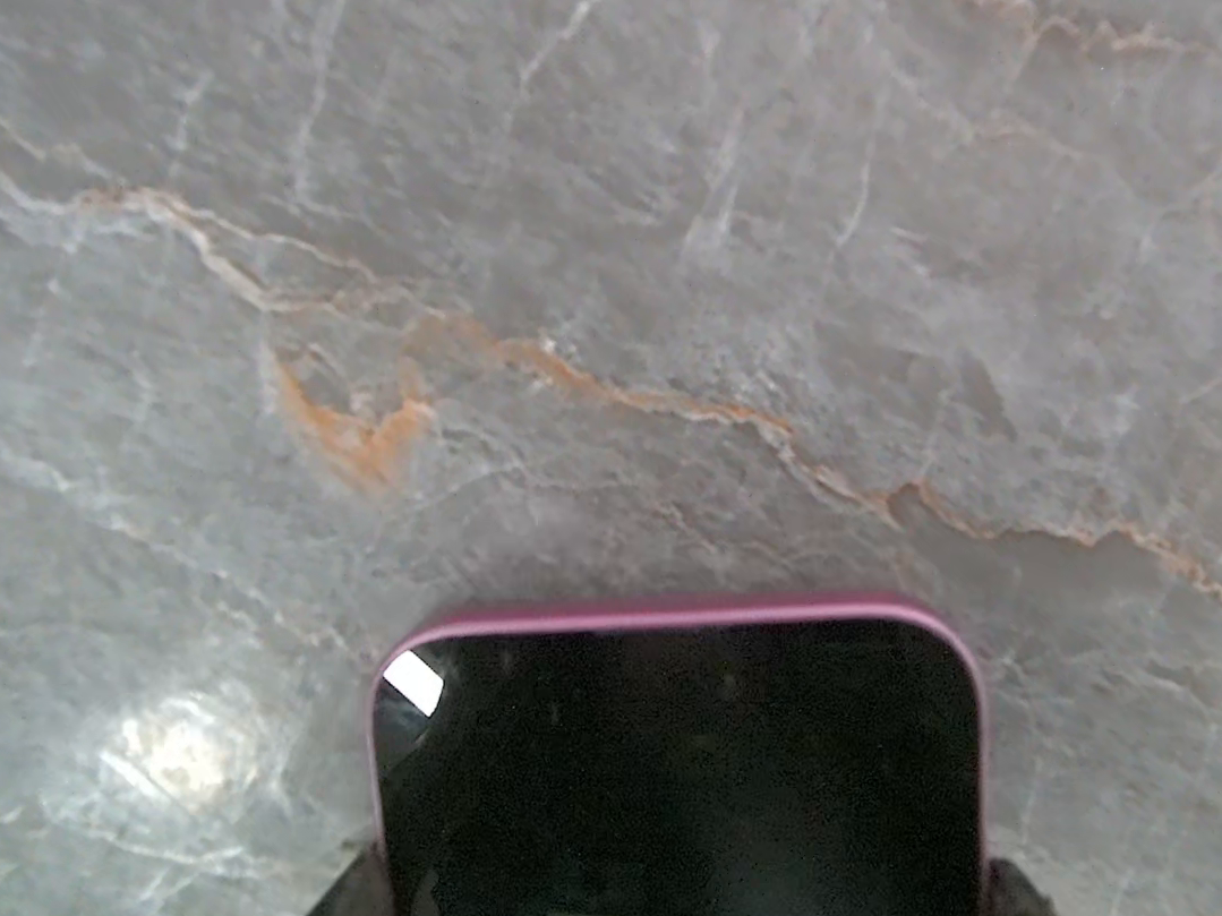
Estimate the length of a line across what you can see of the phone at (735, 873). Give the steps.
True span ~ 6.9 cm
Endpoints: (388, 879), (985, 869)
Span in the image = sqrt((985 - 388)**2 + (879 - 869)**2) = 597 px
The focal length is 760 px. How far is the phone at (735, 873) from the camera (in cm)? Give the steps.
Depth = focal length * true span / span in the image = 760 * 6.9 / 597 = 8.8 cm
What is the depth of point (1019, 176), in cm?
9.7
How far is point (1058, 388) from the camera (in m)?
0.100
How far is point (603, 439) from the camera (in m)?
0.096
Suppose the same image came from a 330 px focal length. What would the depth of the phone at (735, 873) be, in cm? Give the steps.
Depth = focal length * true span / span in the image = 330 * 6.9 / 597 = 3.8 cm
